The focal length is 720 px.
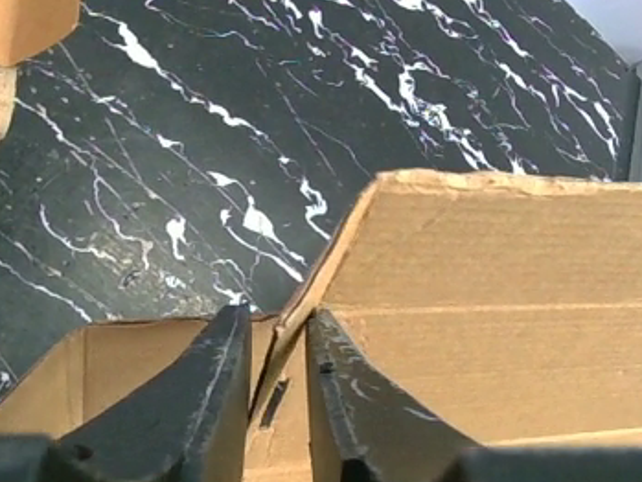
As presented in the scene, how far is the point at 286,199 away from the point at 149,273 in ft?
0.31

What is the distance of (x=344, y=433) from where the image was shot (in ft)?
0.27

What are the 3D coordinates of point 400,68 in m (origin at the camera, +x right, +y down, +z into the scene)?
(0.054, -0.118, 0.492)

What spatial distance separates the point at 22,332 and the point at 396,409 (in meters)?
0.23

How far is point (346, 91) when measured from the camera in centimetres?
45.2

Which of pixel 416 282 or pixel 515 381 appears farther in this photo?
pixel 515 381

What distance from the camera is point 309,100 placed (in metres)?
0.43

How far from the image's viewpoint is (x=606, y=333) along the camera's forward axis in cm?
20.6

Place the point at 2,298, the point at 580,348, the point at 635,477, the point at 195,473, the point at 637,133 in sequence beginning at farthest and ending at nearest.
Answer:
the point at 637,133 > the point at 2,298 > the point at 580,348 > the point at 195,473 > the point at 635,477

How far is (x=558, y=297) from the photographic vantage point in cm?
18.3

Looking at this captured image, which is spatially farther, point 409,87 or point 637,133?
point 637,133

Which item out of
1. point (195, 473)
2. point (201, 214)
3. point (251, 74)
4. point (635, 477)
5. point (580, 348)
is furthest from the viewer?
point (251, 74)

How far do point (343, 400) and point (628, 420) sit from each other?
0.666ft

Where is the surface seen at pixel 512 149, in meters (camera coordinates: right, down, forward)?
(0.141, -0.068, 0.539)

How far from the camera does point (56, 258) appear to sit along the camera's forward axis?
304 millimetres

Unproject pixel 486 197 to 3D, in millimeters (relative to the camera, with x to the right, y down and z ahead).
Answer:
(33, -9, 147)

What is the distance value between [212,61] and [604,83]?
1.381ft

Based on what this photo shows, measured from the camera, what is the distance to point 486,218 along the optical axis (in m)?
0.15

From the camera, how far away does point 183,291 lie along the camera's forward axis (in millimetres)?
335

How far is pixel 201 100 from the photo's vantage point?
38.1cm

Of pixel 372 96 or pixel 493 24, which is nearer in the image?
pixel 372 96

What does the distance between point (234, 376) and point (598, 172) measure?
21.98 inches

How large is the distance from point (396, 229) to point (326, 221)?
259 millimetres
